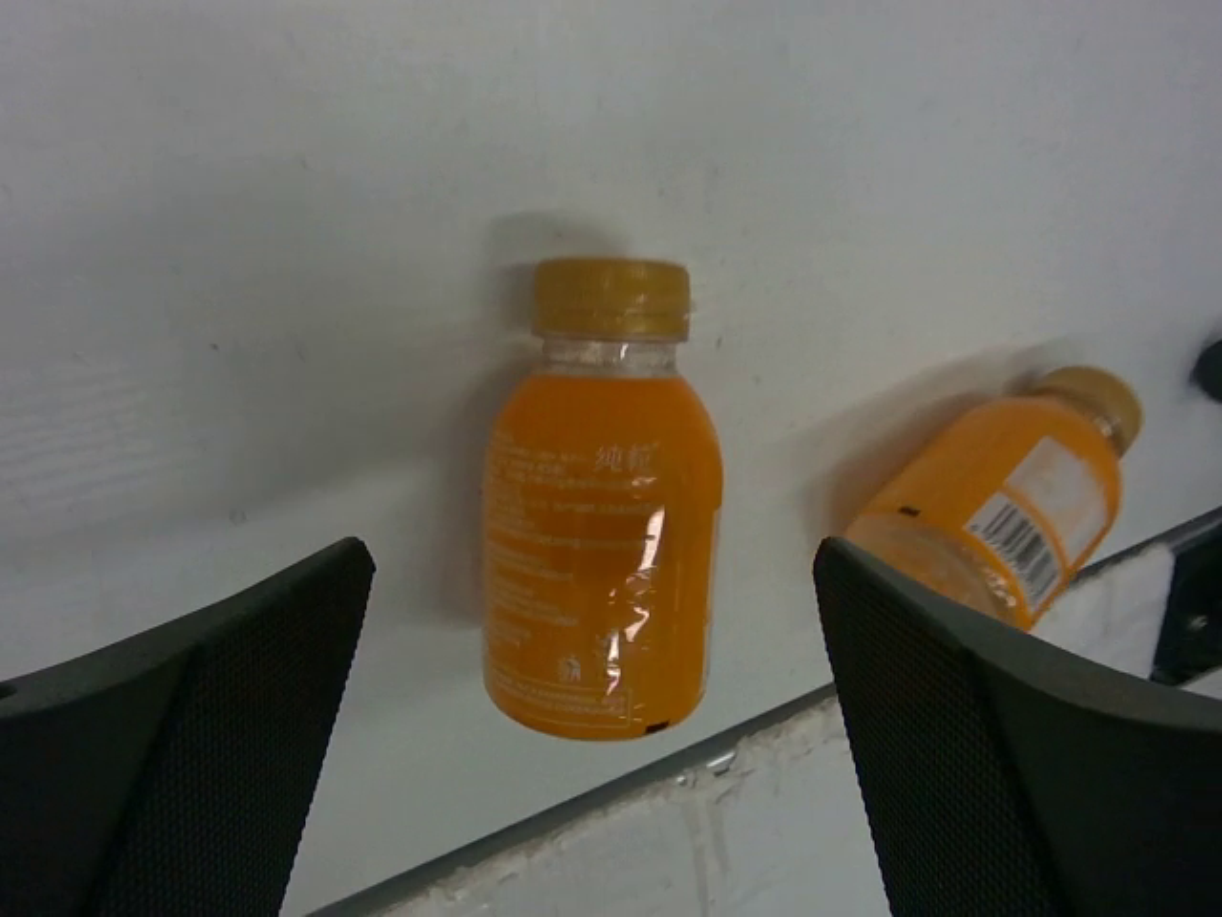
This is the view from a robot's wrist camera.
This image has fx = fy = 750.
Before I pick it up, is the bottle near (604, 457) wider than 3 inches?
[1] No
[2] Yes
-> [1]
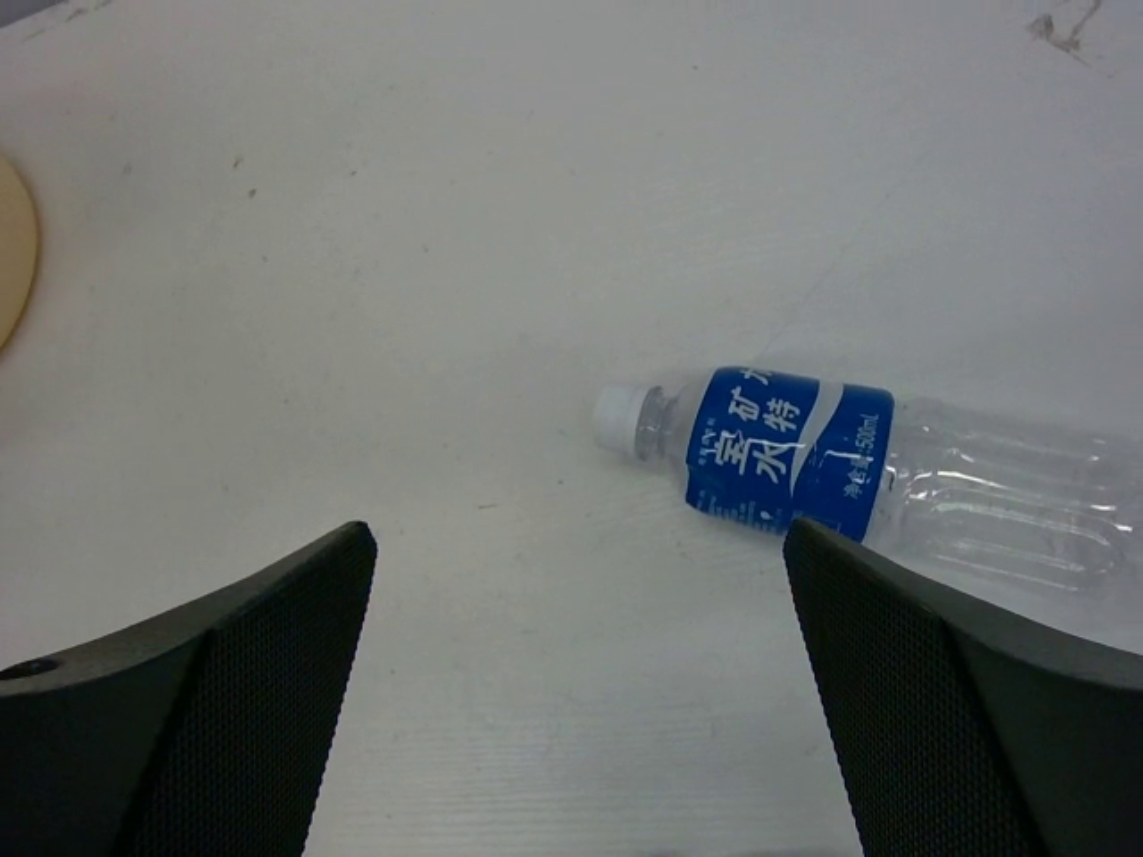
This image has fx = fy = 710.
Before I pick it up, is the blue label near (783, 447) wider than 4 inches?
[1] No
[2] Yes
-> [1]
